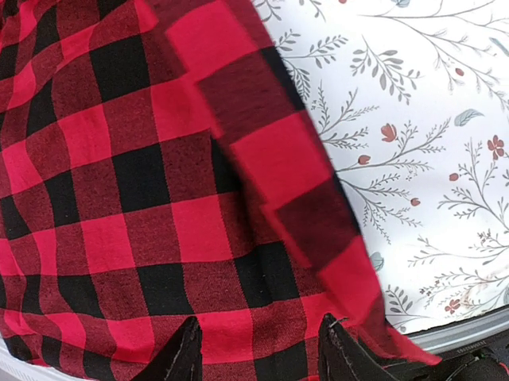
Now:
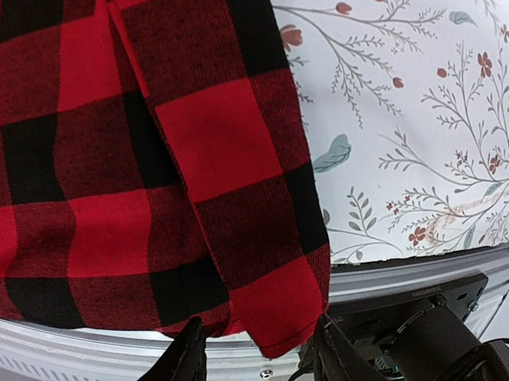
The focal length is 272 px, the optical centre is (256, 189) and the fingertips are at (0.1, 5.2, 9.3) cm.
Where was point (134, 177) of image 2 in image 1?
[241, 302]
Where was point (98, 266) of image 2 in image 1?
[219, 356]
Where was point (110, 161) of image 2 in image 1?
[227, 293]
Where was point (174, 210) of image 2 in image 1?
[268, 321]
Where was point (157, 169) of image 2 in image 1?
[257, 297]
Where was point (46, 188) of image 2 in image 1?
[179, 307]
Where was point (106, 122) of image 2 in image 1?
[224, 273]
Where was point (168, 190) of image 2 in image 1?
[264, 309]
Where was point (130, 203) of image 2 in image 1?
[238, 317]
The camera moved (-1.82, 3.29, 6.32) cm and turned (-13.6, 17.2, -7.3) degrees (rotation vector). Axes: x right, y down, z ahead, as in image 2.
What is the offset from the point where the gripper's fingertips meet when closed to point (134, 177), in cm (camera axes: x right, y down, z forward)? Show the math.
Same point in image 1: (241, 302)
Lens distortion: too large to triangulate
Depth ≈ 10.3 cm
Right of the camera ≈ -5.0 cm
Down from the camera ≈ -0.5 cm
Offset = (right, down, depth) - fingertips = (-5.0, -0.5, 10.3) - (0.1, 5.2, 9.3) = (-5.1, -5.7, 1.0) cm
Would closing now pinch that exact spot? no
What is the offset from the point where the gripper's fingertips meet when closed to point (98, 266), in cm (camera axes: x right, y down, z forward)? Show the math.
Same point in image 1: (219, 356)
Lens distortion: too large to triangulate
Depth ≈ 9.9 cm
Right of the camera ≈ -6.7 cm
Down from the camera ≈ 3.3 cm
Offset = (right, down, depth) - fingertips = (-6.7, 3.3, 9.9) - (0.1, 5.2, 9.3) = (-6.8, -1.9, 0.6) cm
Would closing now pinch that exact spot? no
